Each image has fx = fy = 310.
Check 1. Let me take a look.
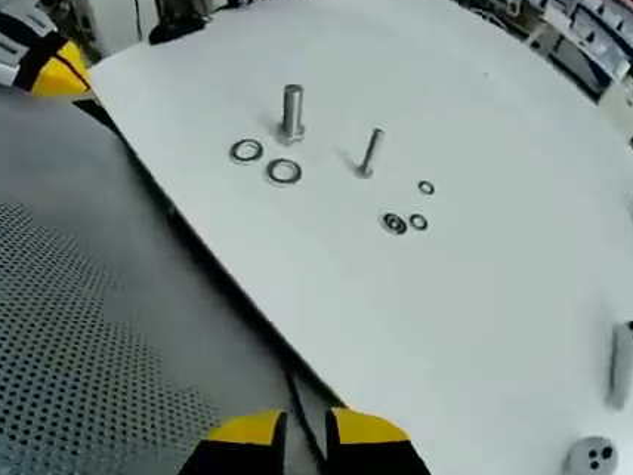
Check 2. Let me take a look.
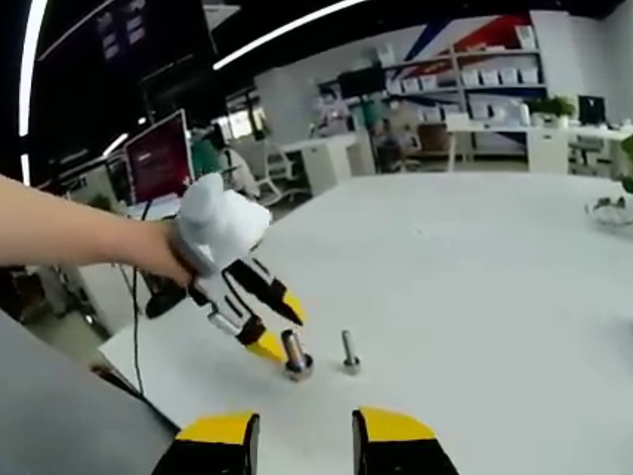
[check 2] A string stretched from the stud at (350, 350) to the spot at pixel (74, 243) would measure 12.3 inches.
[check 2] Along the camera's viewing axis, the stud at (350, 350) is 13.5 inches out.
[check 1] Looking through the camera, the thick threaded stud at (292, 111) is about 11.8 inches away.
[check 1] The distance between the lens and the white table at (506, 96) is 19.2 inches.
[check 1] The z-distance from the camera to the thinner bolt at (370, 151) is 11.5 inches.
